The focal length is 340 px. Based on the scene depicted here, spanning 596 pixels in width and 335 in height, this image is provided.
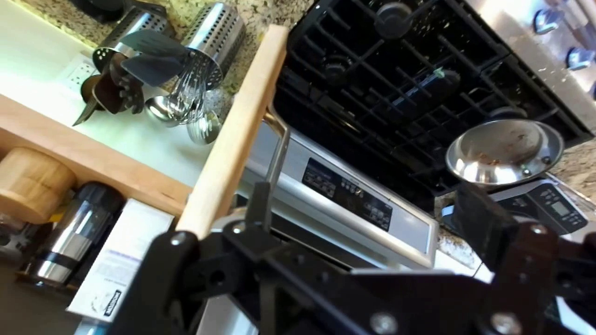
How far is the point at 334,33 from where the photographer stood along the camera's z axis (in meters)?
0.80

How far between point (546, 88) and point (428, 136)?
12.15 inches

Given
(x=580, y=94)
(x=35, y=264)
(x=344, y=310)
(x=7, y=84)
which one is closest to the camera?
(x=344, y=310)

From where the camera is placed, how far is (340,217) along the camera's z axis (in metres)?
0.93

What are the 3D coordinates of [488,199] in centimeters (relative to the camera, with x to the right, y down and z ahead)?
(7.7, 1.3, 14.0)

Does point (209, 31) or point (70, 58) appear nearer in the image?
point (209, 31)

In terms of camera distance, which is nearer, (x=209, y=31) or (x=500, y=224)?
(x=500, y=224)

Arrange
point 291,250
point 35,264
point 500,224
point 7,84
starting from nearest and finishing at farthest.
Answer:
point 291,250, point 500,224, point 35,264, point 7,84

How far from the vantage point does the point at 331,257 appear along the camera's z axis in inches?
39.04

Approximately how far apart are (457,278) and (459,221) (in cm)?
6.9

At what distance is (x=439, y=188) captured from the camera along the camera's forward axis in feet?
4.00

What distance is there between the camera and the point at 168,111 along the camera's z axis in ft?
2.52

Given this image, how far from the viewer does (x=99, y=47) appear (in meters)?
0.76

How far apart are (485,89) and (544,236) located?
0.86 meters

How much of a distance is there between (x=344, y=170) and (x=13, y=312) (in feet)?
2.53

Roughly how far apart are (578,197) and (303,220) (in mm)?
867

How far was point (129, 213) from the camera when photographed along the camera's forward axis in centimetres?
51.7

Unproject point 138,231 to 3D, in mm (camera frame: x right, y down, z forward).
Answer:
(-243, 95, 512)

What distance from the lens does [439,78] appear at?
33.22 inches

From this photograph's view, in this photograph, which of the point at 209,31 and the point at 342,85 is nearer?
the point at 209,31

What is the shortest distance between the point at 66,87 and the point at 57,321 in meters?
0.54

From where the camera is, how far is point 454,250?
57.14 inches

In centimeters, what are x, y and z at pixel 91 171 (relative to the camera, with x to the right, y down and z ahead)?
(-28.8, 0.4, 47.3)
